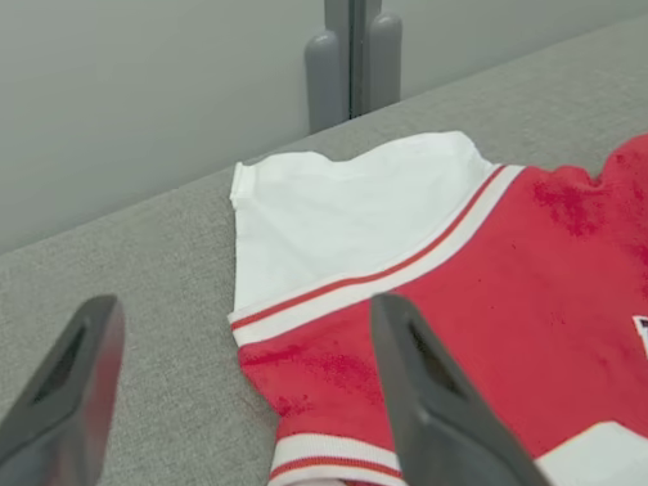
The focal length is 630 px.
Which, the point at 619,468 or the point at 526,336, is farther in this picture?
the point at 526,336

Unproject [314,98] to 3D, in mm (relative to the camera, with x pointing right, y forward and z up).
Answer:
(-12, 707, 159)

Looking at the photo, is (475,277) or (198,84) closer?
(475,277)

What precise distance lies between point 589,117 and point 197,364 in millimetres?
250

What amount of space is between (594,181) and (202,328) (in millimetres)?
189

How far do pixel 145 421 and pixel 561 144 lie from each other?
0.249 meters

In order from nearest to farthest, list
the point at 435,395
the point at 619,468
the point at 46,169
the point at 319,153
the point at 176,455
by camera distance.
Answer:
the point at 435,395 < the point at 619,468 < the point at 176,455 < the point at 319,153 < the point at 46,169

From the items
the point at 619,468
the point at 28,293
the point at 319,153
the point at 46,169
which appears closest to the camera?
the point at 619,468

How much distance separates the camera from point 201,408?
250 mm

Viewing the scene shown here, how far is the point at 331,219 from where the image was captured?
312mm

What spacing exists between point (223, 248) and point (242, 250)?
2.3cm

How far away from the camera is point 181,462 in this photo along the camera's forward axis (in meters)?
0.234

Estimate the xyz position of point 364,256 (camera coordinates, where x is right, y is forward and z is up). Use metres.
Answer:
(0.018, 0.288, -0.007)

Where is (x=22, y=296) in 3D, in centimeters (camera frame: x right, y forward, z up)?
(-15.2, 30.4, -2.7)

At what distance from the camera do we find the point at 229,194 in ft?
1.135

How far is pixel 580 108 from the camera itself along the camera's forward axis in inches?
14.42

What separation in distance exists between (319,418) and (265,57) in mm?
496

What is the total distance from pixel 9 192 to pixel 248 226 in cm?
41.6

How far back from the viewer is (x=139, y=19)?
561 millimetres

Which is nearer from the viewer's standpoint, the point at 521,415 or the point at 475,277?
the point at 521,415

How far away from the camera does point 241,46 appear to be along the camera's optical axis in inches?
24.72

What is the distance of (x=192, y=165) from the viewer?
69.5cm

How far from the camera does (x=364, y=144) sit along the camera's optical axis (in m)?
0.371
